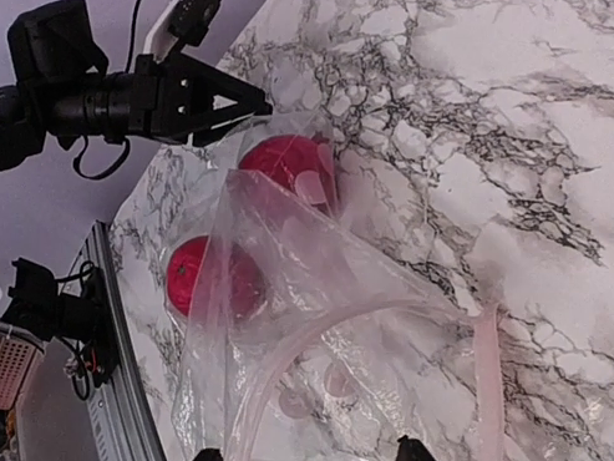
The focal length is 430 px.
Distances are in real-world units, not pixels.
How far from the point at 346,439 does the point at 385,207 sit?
0.162 meters

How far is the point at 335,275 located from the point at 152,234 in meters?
0.342

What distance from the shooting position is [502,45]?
27.9 centimetres

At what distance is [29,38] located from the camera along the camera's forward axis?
0.895 feet

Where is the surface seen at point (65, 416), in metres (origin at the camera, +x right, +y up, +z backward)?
(-0.390, -0.297, -0.572)

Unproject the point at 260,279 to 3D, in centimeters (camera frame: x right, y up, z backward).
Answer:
(-3.0, -3.2, -27.5)

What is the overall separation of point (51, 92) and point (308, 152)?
23.7cm

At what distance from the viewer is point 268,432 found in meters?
0.302

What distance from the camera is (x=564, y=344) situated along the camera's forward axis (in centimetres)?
19.3

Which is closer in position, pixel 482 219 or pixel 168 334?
pixel 482 219

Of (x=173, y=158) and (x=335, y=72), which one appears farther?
(x=173, y=158)

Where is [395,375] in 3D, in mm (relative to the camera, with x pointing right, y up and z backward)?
(55, -90, -254)

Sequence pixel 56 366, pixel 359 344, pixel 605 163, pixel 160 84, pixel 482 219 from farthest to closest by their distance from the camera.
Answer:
pixel 56 366 > pixel 160 84 > pixel 359 344 > pixel 482 219 > pixel 605 163

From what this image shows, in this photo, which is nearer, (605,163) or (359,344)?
(605,163)

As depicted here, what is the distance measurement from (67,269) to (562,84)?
2.680 ft

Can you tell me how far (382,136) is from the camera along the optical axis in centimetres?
32.8

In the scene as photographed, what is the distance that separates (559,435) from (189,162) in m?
0.491

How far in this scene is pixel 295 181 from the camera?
0.295 m

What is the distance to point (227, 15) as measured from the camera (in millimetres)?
622

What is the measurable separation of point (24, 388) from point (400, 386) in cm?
91.0

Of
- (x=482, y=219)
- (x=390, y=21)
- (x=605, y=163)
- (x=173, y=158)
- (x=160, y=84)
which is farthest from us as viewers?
(x=173, y=158)

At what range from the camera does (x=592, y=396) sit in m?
0.173

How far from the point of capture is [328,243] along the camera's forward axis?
281 millimetres
